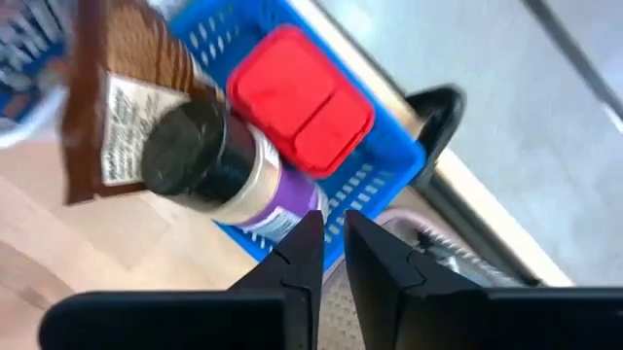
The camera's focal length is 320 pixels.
In a per-half count of items, which half's total, right or left, does the dark lid not add to?
Right.

Would lifting the dark lid straight up in the picture leave it on the right side of the image?
No.

